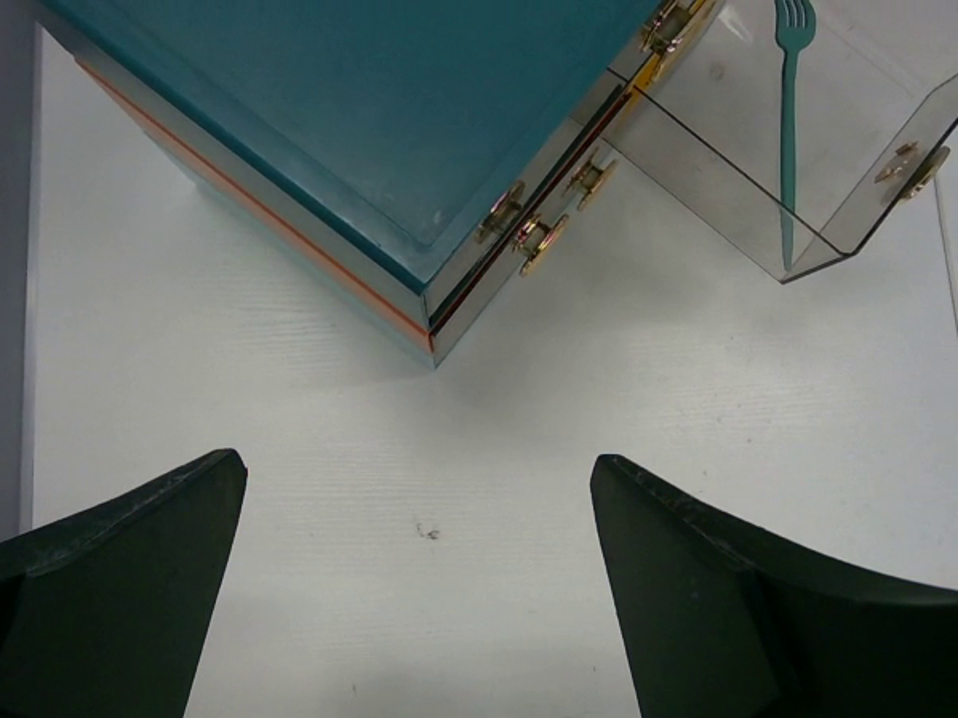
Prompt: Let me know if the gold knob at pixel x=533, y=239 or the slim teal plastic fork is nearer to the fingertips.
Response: gold knob

